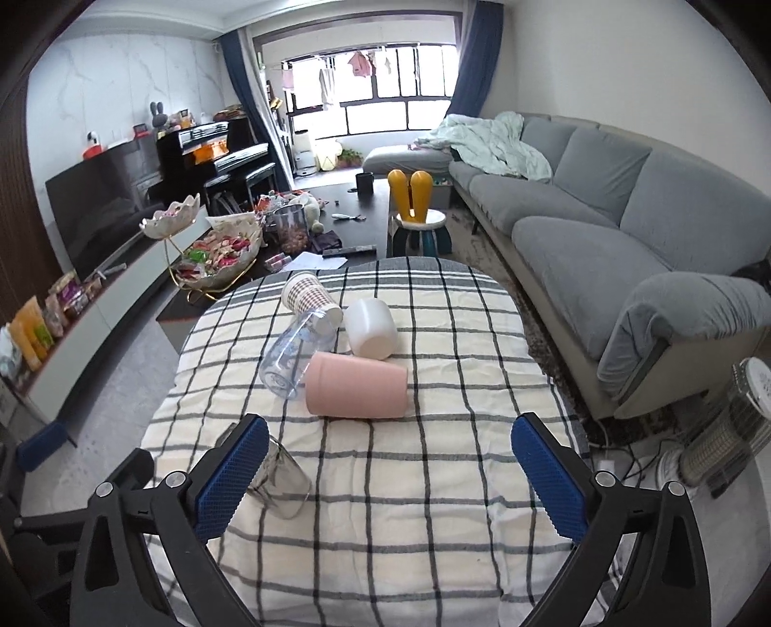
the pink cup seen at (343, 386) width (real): 66 mm
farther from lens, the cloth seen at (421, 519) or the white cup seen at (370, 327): The white cup
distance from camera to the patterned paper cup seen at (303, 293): 439 mm
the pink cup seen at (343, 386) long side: 108 mm
